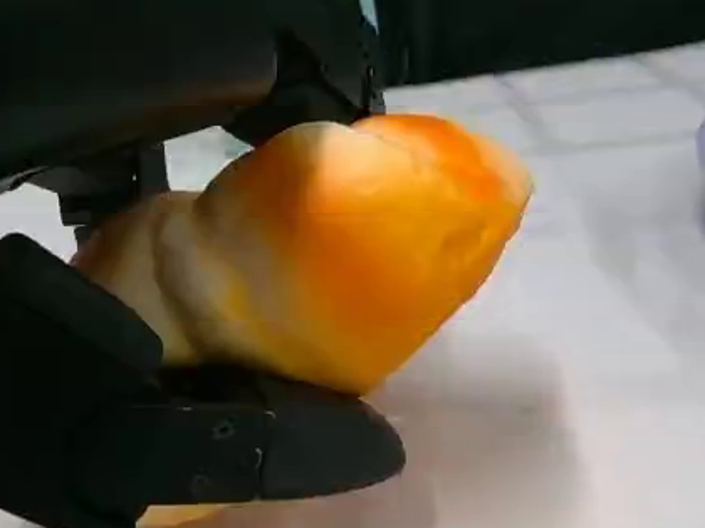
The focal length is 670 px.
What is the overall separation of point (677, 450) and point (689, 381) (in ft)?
0.083

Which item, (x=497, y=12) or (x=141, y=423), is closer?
(x=141, y=423)

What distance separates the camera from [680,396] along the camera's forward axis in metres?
0.163

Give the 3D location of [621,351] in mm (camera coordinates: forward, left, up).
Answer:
(181, -70, -23)

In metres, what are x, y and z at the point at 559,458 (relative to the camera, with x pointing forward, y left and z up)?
(0.150, -0.045, -0.043)

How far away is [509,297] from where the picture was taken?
21.2 centimetres

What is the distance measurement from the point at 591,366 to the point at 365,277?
0.325 feet

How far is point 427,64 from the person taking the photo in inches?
20.65

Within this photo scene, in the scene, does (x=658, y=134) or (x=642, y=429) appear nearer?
(x=642, y=429)

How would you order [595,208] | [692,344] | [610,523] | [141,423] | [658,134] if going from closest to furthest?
[141,423]
[610,523]
[692,344]
[595,208]
[658,134]

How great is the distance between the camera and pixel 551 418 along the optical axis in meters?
0.162

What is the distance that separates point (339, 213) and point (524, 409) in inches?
3.57

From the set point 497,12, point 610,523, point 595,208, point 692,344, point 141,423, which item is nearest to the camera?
point 141,423

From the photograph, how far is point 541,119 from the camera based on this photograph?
14.40 inches

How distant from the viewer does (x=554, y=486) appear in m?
0.143

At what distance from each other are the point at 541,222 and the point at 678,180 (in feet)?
0.199

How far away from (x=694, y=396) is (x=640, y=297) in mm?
45

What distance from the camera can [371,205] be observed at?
0.101 meters

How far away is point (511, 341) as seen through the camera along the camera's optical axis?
7.54 inches

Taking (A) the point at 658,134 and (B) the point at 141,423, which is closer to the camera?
(B) the point at 141,423

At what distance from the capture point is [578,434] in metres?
0.156

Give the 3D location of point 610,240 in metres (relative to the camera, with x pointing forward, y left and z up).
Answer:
(0.235, -0.087, 0.008)
